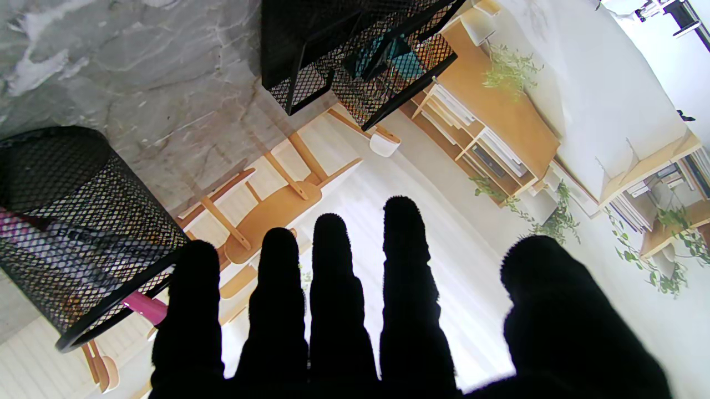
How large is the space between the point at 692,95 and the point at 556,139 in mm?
2370

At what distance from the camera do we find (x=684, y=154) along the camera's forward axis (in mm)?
728

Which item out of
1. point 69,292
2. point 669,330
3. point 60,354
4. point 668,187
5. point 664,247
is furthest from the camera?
point 668,187

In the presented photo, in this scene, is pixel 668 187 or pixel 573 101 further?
pixel 668 187

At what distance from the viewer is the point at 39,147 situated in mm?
154

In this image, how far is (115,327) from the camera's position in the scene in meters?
0.428

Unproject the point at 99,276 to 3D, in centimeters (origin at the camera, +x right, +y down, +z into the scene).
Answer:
(-13.4, 4.0, 16.1)

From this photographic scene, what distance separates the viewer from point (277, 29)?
8.09 inches

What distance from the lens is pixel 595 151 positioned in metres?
0.657

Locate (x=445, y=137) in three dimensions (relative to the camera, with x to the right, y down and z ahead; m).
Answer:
(0.180, -0.120, 0.558)

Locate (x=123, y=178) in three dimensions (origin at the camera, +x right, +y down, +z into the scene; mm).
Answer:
(-139, -15, 187)

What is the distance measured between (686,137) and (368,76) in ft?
3.170

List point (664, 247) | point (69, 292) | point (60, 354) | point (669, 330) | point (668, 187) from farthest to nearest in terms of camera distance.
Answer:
point (668, 187)
point (664, 247)
point (669, 330)
point (60, 354)
point (69, 292)

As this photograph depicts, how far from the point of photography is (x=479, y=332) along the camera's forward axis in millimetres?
461

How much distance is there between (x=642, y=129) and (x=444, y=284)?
25.89 inches

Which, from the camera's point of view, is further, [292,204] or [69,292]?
[292,204]

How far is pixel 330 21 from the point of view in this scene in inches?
7.57

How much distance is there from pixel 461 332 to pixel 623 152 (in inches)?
23.25

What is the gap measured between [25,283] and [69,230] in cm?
3.2

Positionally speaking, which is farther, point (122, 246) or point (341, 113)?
point (341, 113)

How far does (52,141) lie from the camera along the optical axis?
158mm

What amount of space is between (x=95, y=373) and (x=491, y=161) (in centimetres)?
70.3

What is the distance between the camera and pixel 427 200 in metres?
0.515
